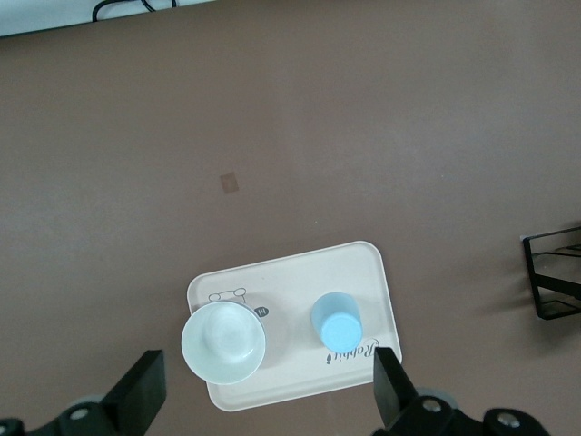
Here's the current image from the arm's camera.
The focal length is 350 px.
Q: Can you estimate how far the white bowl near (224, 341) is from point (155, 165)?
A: 0.291 m
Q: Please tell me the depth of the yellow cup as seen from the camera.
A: yellow cup not visible
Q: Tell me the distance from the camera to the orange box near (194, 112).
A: not visible
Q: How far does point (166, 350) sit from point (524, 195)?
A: 0.610 m
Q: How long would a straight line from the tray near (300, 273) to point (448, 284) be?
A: 0.232 m
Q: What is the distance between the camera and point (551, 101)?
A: 0.541 m
